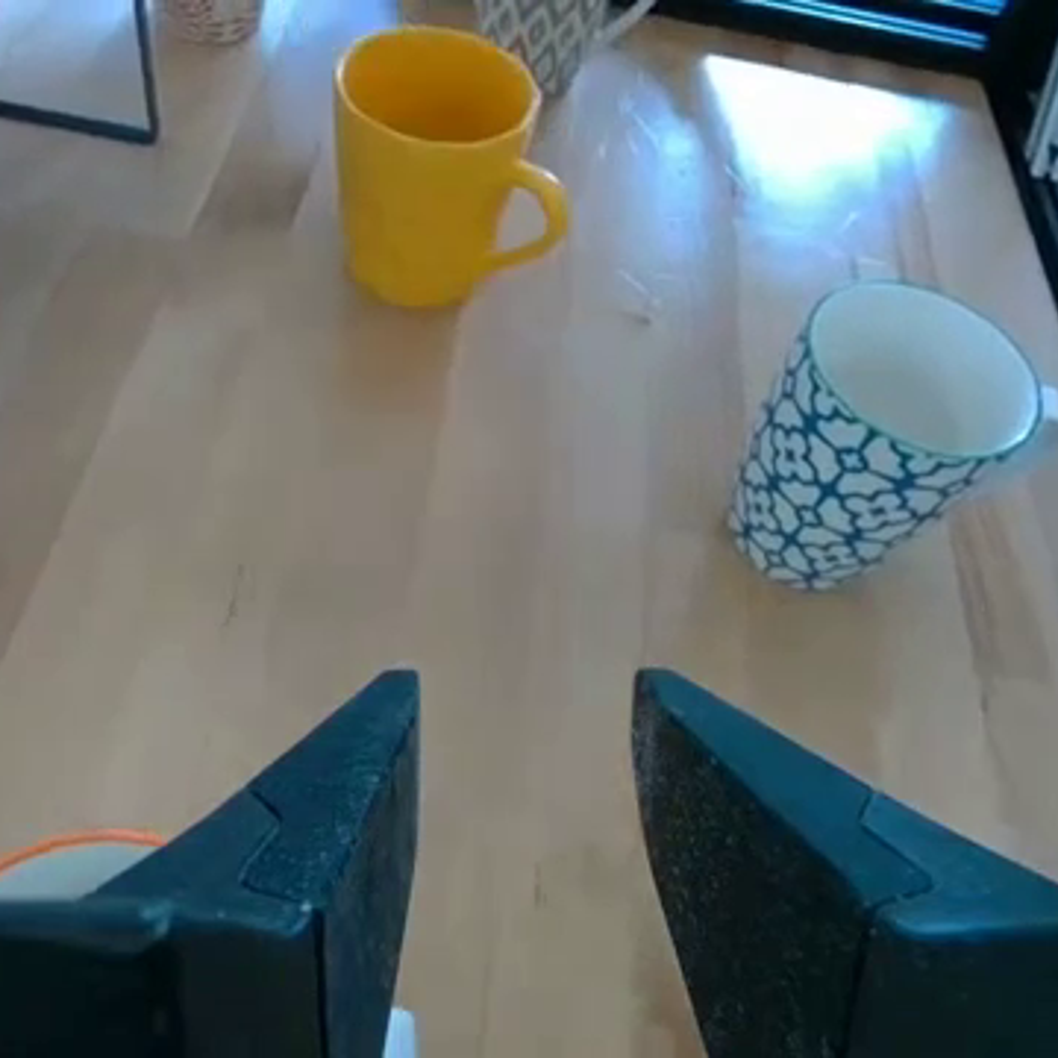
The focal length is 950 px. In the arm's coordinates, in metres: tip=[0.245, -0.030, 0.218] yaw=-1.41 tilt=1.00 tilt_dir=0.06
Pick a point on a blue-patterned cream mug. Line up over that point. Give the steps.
Blue-patterned cream mug: at (833, 480)
Spot straight below the gripper: (360, 1044)
Offset right in the picture ≈ 0.154 m
Offset up in the picture ≈ 0.169 m
Picture right, in the arm's axes = (cos(yaw), sin(yaw)) = (cos(-1.41), sin(-1.41)) = (0.160, -0.987)
Picture up, in the arm's axes = (-sin(yaw), cos(yaw)) = (0.987, 0.160)
Move = offset right * picture right + offset up * picture up = 0.154 * (0.160, -0.987) + 0.169 * (0.987, 0.160) = (0.191, -0.125) m
New position = tip + move = (0.245, -0.030) + (0.191, -0.125) = (0.436, -0.155) m
Distance to move = sqrt(0.191^2 + (-0.125)^2) = 0.228 m
Lined up to begin with (within 0.02 m)? 0.228 >= 0.02, so no
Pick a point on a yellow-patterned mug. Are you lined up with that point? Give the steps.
Yellow-patterned mug: at (436, 92)
Spot straight below the gripper: (360, 1044)
Offset right in the picture ≈ 0.012 m
Offset up in the picture ≈ 0.390 m
Picture right, in the arm's axes = (cos(yaw), sin(yaw)) = (cos(-1.41), sin(-1.41)) = (0.160, -0.987)
Picture up, in the arm's axes = (-sin(yaw), cos(yaw)) = (0.987, 0.160)
Move = offset right * picture right + offset up * picture up = 0.012 * (0.160, -0.987) + 0.390 * (0.987, 0.160) = (0.387, 0.051) m
New position = tip + move = (0.245, -0.030) + (0.387, 0.051) = (0.632, 0.021) m
Distance to move = sqrt(0.387^2 + 0.051^2) = 0.390 m
Lined up (within 0.02 m)? 0.390 >= 0.02, so no
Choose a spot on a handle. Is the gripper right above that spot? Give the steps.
Handle: at (533, 177)
Spot straight below the gripper: (360, 1044)
Offset right in the picture ≈ 0.056 m
Offset up in the picture ≈ 0.332 m
Picture right, in the arm's axes = (cos(yaw), sin(yaw)) = (cos(-1.41), sin(-1.41)) = (0.160, -0.987)
Picture up, in the arm's axes = (-sin(yaw), cos(yaw)) = (0.987, 0.160)
Move = offset right * picture right + offset up * picture up = 0.056 * (0.160, -0.987) + 0.332 * (0.987, 0.160) = (0.337, -0.002) m
New position = tip + move = (0.245, -0.030) + (0.337, -0.002) = (0.582, -0.032) m
Distance to move = sqrt(0.337^2 + (-0.002)^2) = 0.337 m
Lined up (within 0.02 m)? 0.337 >= 0.02, so no
